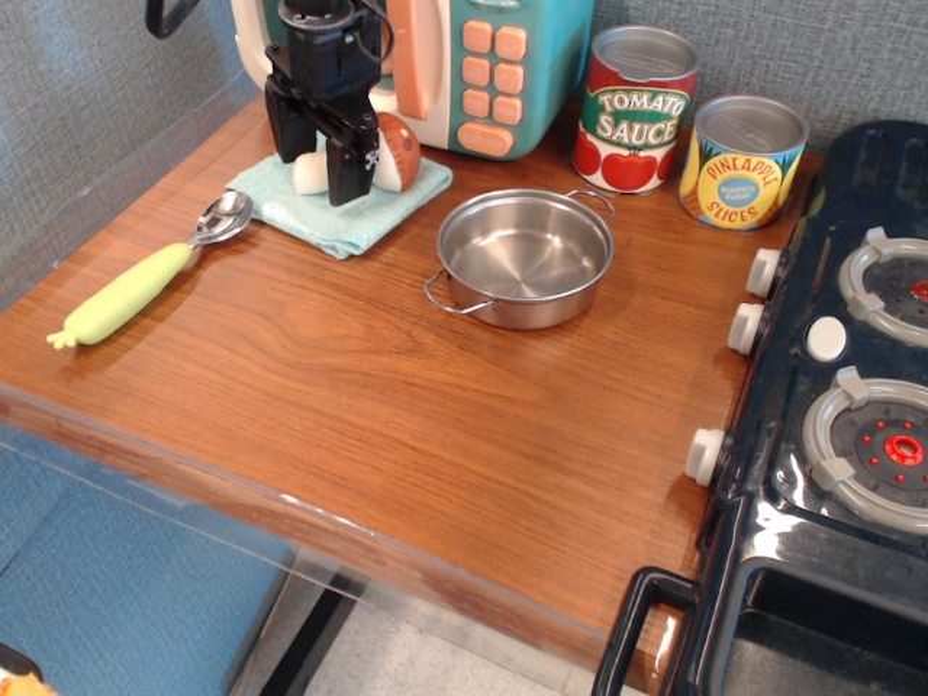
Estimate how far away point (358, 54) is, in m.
0.499
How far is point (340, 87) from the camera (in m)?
0.504
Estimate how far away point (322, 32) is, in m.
0.468
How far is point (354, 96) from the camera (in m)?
0.505
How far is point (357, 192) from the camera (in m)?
0.541
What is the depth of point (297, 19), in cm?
46.8
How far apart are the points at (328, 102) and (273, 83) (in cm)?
5.6
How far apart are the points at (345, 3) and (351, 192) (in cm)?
10.9
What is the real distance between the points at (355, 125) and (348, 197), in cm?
6.1
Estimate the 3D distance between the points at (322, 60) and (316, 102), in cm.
2.6
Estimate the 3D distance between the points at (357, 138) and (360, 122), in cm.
1.5
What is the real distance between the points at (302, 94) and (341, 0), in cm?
5.9
